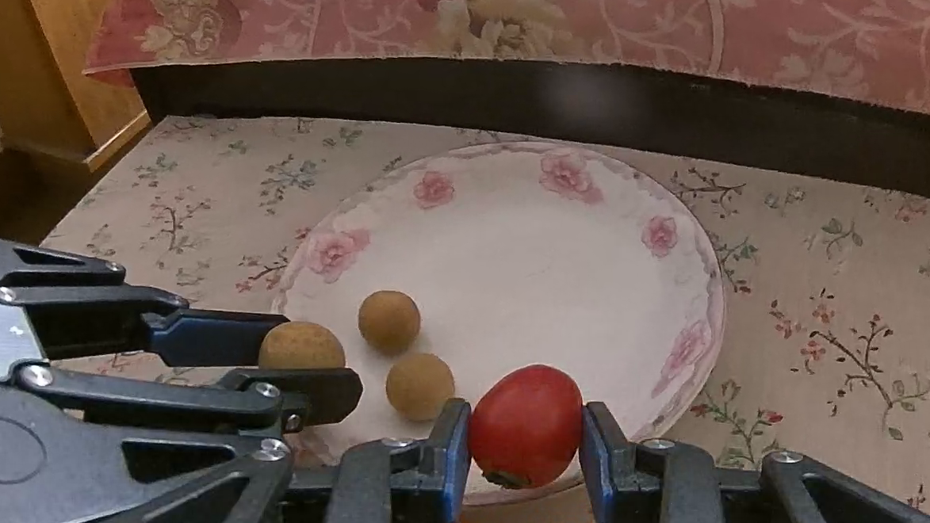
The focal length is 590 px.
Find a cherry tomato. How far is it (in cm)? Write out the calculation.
Location: (525, 426)
Endpoints: (526, 367), (526, 487)
Size in the image = 487 - 367 = 120 px
True size: about 2.9 cm
Distance = focal length * true size / size in the image = 590 * 2.9 / 120 = 14.3 cm
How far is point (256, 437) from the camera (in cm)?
12.2
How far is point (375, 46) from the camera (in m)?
0.333
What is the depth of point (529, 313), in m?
0.252
